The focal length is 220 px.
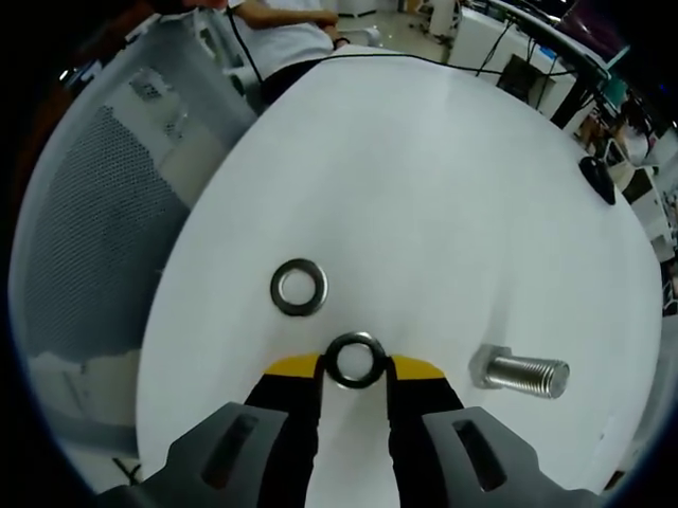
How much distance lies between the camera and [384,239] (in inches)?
5.59

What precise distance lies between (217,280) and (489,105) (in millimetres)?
355

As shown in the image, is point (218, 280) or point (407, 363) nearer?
point (407, 363)

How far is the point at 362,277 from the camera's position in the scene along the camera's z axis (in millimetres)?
135

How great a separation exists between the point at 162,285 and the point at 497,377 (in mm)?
242

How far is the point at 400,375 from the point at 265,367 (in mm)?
82

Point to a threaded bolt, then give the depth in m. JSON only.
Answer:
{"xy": [519, 373], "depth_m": 0.076}

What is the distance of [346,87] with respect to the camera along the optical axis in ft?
0.645

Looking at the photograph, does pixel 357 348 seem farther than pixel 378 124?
No

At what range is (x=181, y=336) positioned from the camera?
0.408 ft

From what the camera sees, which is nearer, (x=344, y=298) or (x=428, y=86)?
(x=344, y=298)

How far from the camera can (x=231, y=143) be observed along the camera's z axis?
0.186m

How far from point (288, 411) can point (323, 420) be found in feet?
0.212

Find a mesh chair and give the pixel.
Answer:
[118, 212]

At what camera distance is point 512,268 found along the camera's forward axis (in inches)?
5.29

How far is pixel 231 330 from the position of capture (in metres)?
0.126

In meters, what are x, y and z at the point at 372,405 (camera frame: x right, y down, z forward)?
(0.015, 0.087, 0.112)

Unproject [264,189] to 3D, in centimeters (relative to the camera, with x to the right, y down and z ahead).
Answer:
(-6.2, -5.2, 15.6)

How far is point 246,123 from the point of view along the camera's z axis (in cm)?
18.5
